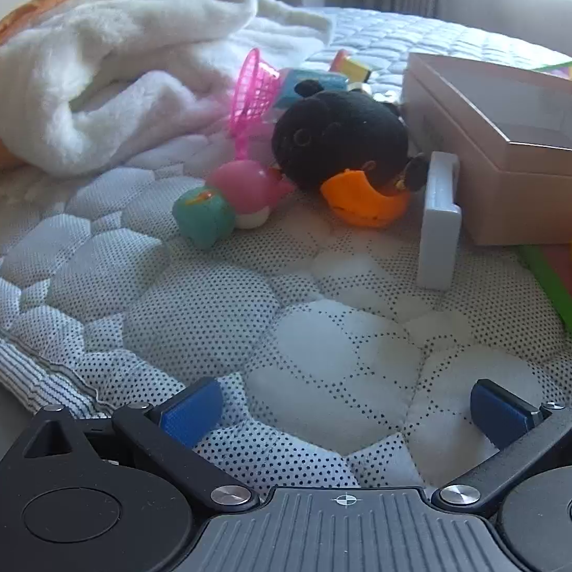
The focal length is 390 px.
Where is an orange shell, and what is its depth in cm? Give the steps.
Location: (347, 192)
Edge pixels: (324, 183), (399, 217)
Size in pixels = √((399 - 324)² + (217 - 183)²) = 82 px
Real size ≈ 4.9 cm
Distance = focal length × real size / size in pixels = 390 × 4.9 / 82 = 23.3 cm
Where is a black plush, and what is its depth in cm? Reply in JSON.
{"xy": [327, 133], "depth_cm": 21.3}
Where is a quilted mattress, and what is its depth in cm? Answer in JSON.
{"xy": [73, 288], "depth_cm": 18.3}
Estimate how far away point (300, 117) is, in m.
0.217
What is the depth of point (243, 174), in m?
0.210
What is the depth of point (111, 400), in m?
0.143
